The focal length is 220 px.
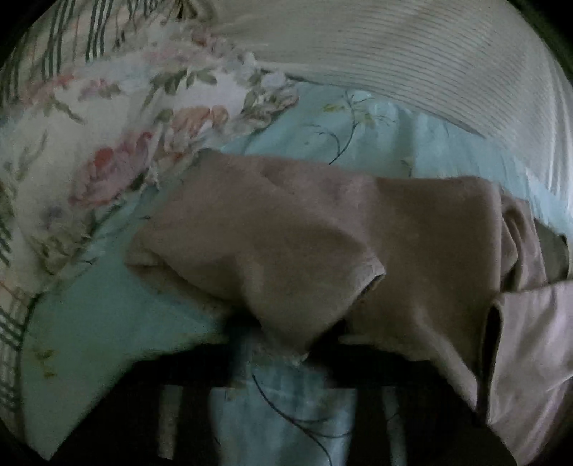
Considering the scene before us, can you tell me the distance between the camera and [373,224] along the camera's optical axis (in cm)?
14.7

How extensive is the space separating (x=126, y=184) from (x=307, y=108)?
226 mm

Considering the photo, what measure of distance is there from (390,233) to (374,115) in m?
0.176

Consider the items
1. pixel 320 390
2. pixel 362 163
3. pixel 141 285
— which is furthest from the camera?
pixel 362 163

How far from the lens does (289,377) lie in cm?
10.9

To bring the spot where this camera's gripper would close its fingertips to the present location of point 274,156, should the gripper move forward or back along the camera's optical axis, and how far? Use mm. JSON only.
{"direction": "forward", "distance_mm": 68}

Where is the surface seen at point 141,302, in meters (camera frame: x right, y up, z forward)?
(-0.102, -0.045, 0.132)

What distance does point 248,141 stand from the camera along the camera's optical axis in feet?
0.704

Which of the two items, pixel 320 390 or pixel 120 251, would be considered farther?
pixel 120 251

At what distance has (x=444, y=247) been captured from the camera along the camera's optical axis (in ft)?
0.410

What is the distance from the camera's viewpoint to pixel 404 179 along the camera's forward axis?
161 mm

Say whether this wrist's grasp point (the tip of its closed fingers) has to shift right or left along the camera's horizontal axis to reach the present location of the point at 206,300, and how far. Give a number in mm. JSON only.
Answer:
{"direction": "left", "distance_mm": 49}

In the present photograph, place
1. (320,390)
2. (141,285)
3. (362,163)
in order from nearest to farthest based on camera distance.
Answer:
(320,390) < (141,285) < (362,163)

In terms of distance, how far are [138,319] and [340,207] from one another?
0.166 metres

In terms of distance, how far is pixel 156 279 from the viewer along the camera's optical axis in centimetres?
14.2

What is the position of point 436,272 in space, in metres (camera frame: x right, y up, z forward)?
(0.105, -0.022, 0.122)

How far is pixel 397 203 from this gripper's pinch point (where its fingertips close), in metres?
0.113

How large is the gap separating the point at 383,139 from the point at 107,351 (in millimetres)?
320

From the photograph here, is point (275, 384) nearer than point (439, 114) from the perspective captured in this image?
Yes

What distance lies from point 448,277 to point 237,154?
20.9cm

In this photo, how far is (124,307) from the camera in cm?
12.9

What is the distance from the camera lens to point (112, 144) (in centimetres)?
15.8

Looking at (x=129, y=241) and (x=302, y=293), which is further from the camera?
(x=129, y=241)

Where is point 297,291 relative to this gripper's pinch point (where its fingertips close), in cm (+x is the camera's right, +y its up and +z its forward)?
(0.8, 0.7, -1.7)

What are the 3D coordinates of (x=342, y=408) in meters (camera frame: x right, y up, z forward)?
(0.035, -0.097, 0.096)

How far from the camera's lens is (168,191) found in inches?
7.36

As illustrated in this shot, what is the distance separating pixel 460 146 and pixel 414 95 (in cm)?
11.0
